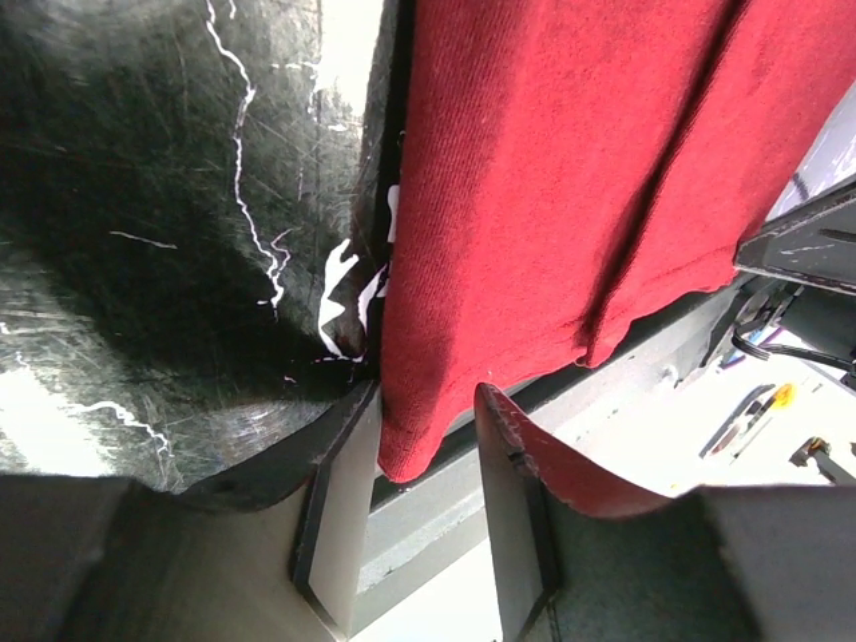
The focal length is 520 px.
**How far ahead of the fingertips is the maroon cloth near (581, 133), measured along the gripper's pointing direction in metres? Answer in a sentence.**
That'd be 0.040 metres.

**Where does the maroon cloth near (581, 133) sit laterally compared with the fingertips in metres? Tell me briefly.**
0.040 metres to the right, approximately.

